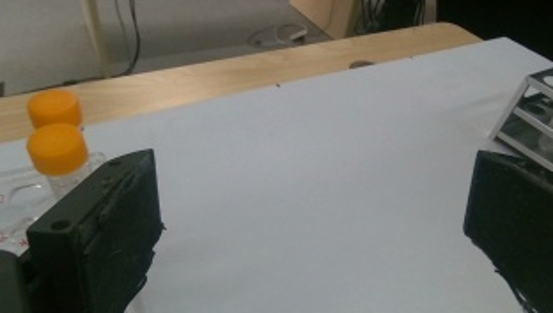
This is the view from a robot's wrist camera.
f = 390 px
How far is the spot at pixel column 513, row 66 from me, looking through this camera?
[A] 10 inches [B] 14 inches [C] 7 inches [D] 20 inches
D
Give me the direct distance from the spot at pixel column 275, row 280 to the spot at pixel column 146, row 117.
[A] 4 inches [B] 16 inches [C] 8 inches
C
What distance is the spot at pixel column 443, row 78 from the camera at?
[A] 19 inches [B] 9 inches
A
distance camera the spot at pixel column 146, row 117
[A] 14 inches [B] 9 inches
A
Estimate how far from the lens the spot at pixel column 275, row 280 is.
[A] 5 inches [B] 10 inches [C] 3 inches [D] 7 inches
B
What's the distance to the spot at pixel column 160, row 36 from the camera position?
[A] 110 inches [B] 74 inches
B
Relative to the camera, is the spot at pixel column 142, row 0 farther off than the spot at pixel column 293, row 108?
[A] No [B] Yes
B
